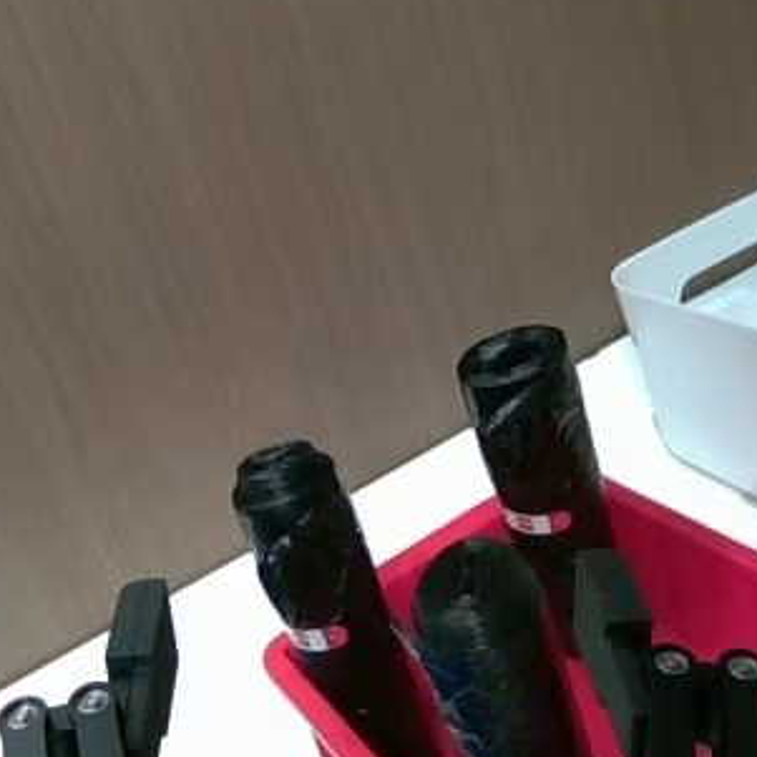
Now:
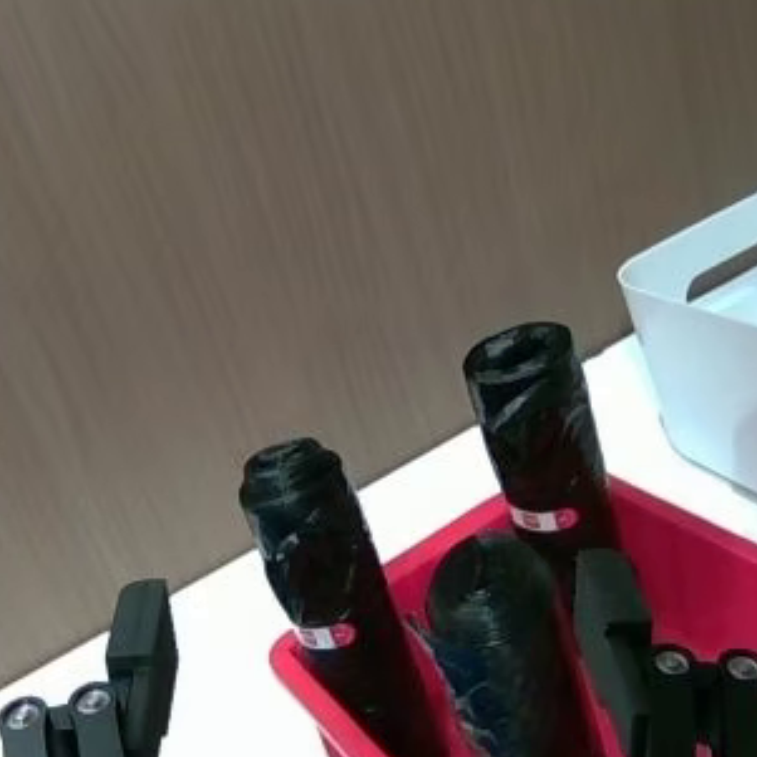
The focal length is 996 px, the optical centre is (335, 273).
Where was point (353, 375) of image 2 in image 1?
[348, 379]
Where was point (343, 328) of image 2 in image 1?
[338, 331]
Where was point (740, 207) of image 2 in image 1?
[734, 208]
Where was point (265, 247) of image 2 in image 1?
[260, 251]
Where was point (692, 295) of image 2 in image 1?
[686, 296]
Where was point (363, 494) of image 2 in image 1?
[357, 496]
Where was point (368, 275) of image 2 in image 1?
[363, 278]
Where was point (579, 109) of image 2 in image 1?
[574, 111]
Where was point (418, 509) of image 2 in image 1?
[414, 512]
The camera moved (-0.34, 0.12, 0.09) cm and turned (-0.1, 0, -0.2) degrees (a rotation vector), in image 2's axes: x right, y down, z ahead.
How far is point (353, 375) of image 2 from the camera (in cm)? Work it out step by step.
Match in image 1: (348, 379)
Lens distortion: small
Corrected for the turn = (348, 379) rotated by (0.1, 0, 0.2) degrees = (348, 377)
Parallax in x = 348 - 353 = -5 px, too small to triangulate
Estimated depth ~ 63.0 cm
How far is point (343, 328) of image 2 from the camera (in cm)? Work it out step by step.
Match in image 1: (338, 331)
Lens distortion: small
Corrected for the turn = (338, 331) rotated by (0.1, 0, 0.2) degrees = (338, 329)
Parallax in x = 338 - 343 = -5 px, too small to triangulate
Estimated depth ~ 61.9 cm
